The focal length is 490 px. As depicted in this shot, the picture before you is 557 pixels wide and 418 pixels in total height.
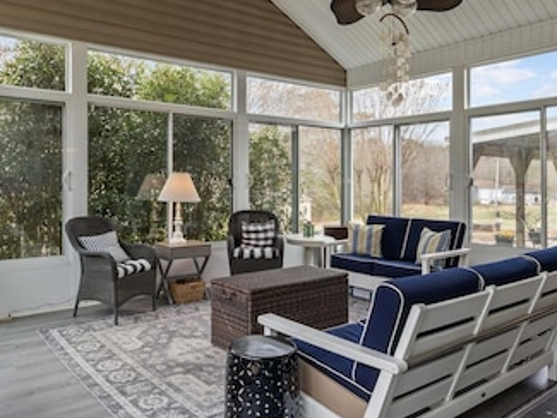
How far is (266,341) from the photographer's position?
241 cm

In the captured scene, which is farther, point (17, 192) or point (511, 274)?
point (17, 192)

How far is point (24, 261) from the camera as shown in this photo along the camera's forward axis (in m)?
4.92

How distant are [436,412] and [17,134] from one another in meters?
4.53

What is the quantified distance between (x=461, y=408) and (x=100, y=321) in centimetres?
334

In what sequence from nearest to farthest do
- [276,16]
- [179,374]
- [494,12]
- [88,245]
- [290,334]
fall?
[290,334], [179,374], [88,245], [494,12], [276,16]

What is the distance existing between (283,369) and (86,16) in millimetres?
4554

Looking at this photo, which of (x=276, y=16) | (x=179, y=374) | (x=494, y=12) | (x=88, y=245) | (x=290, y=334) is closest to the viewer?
(x=290, y=334)

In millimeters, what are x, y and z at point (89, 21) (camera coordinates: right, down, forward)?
(-2026, -2012, 5198)

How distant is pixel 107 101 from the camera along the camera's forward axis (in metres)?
5.40

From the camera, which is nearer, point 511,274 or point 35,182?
point 511,274

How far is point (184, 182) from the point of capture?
5.39m

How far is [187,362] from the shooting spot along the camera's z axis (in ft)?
11.8

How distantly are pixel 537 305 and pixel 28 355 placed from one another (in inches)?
138

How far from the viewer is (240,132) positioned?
6547mm

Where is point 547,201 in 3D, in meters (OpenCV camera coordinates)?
(3.06, -0.09, 5.77)

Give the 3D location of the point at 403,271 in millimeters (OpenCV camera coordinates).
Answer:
(1246, 625, 5032)

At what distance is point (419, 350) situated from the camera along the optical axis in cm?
204

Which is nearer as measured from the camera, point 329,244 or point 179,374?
point 179,374

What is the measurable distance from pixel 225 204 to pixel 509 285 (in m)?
4.49

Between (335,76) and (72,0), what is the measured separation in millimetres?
3921

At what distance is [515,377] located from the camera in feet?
9.52

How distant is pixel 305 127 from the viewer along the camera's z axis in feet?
24.3
